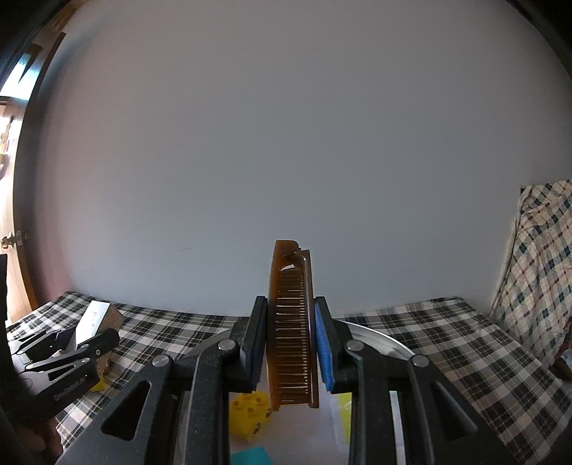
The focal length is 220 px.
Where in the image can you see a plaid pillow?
(536, 258)

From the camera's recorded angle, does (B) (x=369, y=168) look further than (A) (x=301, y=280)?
Yes

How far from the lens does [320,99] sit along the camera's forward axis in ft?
1.07

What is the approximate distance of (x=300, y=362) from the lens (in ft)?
0.30

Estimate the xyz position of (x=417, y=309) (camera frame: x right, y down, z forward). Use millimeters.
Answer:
(274, 134, 395)

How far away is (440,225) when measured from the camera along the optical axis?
371 mm

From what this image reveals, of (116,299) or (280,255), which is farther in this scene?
(116,299)

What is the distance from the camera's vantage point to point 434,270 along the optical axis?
15.51 inches

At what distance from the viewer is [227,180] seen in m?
0.37

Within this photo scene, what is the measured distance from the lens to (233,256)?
39.8 centimetres

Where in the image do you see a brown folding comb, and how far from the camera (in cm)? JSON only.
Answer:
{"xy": [291, 322], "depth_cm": 10.5}

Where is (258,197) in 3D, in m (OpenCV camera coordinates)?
(-0.052, -0.085, 0.373)

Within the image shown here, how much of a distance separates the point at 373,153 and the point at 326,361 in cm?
36.9

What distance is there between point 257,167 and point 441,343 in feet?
1.44

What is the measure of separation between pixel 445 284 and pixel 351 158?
13.72 inches

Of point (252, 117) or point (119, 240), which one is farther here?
point (119, 240)

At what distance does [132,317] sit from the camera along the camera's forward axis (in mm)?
377

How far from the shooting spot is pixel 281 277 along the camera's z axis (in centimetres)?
12.3

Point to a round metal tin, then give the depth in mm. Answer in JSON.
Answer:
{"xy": [375, 336], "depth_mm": 246}

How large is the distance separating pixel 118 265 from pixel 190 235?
23.4 centimetres
